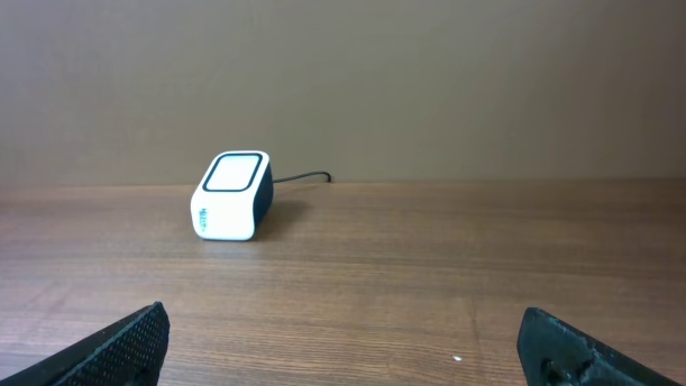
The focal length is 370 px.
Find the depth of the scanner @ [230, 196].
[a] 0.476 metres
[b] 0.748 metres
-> [a] 0.476 metres
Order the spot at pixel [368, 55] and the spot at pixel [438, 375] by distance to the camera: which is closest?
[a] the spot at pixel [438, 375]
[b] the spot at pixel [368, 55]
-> [a] the spot at pixel [438, 375]
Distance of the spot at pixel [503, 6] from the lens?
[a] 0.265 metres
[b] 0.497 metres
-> [b] 0.497 metres
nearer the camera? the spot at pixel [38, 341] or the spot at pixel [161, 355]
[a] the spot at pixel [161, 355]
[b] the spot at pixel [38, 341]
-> [a] the spot at pixel [161, 355]
